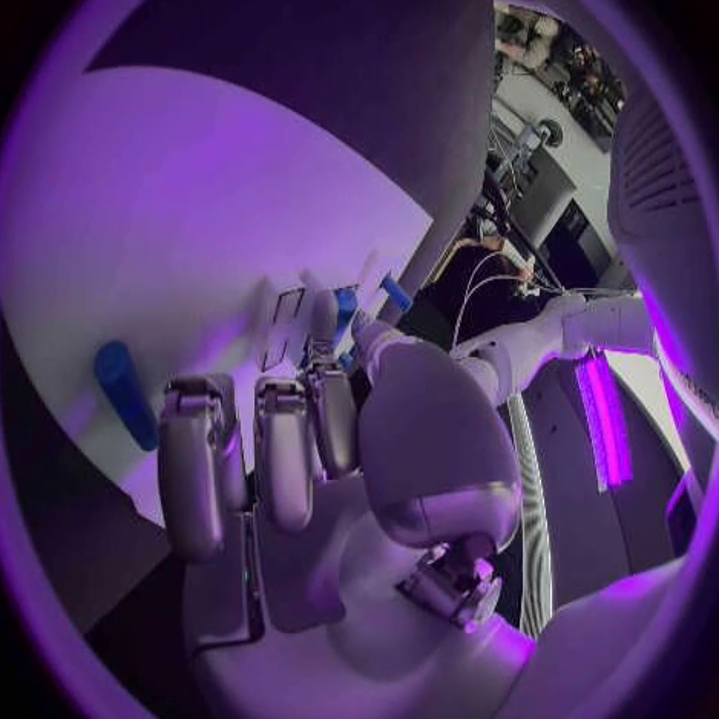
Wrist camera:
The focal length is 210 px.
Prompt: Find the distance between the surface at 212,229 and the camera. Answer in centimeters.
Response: 6.0 cm

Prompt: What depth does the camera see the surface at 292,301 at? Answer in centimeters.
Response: 11.3 cm

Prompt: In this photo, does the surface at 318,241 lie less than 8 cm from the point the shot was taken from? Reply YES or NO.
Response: NO

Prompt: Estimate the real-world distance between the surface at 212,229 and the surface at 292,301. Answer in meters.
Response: 0.057 m

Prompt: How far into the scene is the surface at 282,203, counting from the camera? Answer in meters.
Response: 0.080 m

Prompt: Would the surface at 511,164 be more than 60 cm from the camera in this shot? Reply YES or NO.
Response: YES

